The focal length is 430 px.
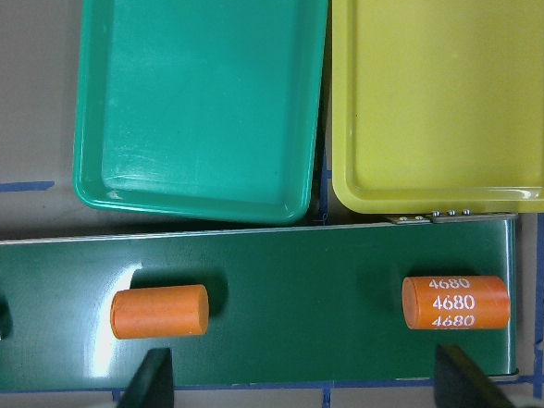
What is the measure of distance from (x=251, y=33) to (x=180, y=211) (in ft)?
0.670

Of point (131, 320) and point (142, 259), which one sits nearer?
point (131, 320)

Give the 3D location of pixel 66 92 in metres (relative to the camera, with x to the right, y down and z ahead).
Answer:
(-0.228, -0.124, 0.473)

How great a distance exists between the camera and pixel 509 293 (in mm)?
406

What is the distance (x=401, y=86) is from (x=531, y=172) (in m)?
0.168

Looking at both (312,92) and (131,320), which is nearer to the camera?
(131,320)

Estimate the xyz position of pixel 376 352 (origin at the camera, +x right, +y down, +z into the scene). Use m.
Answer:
(0.100, 0.143, 0.414)

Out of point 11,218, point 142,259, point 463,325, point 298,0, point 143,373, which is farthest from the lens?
point 11,218

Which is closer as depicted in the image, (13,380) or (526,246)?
(13,380)

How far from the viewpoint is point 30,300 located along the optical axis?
0.421 metres

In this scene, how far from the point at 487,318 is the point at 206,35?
39.1 centimetres

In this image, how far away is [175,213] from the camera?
0.455 metres

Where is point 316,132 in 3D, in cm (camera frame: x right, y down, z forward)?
(4.8, -7.7, 46.5)

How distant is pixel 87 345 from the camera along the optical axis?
1.390 feet

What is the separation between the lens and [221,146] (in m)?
0.470

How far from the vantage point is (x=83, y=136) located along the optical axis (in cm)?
45.2

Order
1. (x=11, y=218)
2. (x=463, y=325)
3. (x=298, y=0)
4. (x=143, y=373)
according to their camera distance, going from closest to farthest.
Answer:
(x=143, y=373)
(x=463, y=325)
(x=298, y=0)
(x=11, y=218)

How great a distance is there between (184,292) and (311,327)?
0.410 ft

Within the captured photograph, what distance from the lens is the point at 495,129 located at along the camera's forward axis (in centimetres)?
46.0

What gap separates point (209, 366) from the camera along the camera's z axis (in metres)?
0.422

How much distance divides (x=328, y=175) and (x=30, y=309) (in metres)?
0.333

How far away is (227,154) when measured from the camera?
1.544ft

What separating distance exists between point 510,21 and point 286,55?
237 mm
